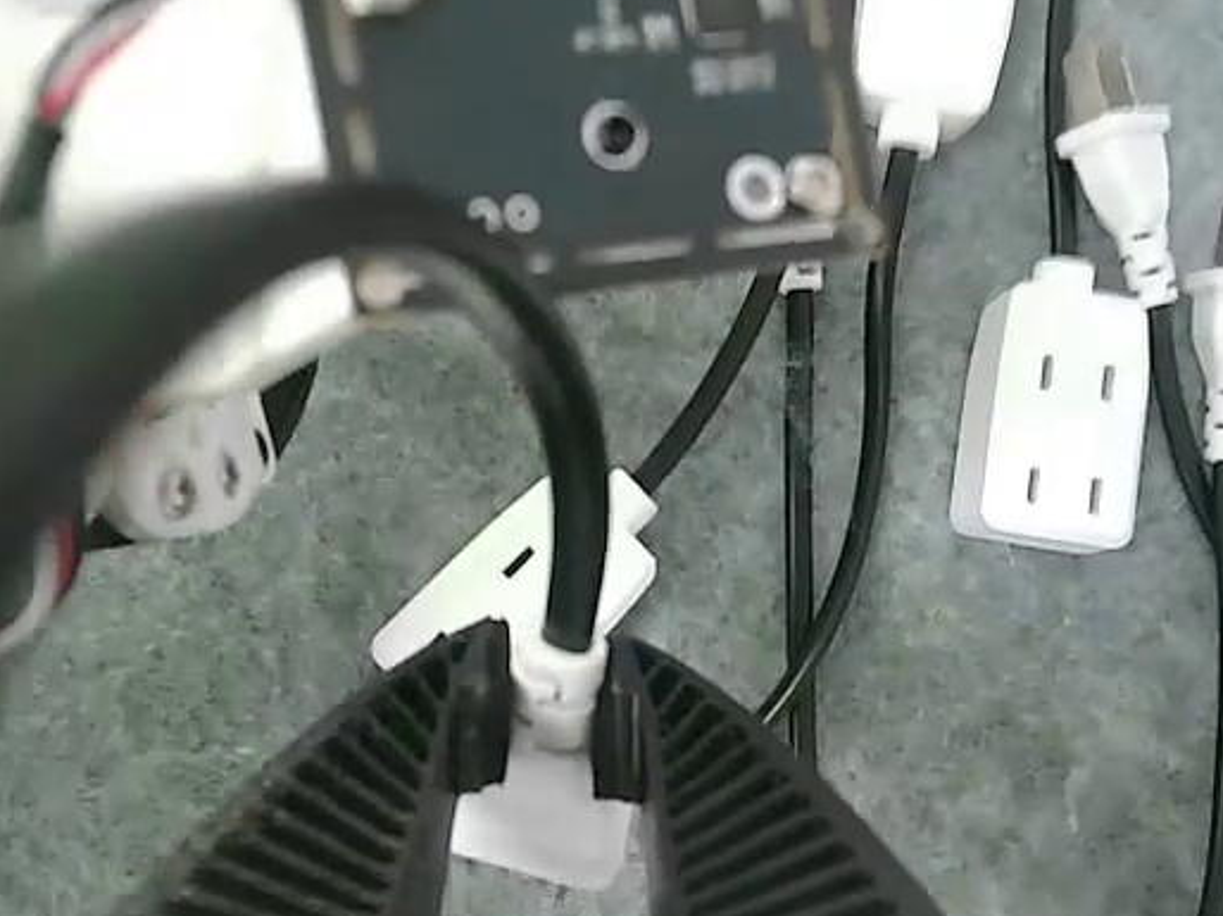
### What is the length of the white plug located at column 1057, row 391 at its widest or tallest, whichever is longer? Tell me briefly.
Best guess, 60 millimetres.

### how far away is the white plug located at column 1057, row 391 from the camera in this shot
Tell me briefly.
The depth is 223 millimetres.

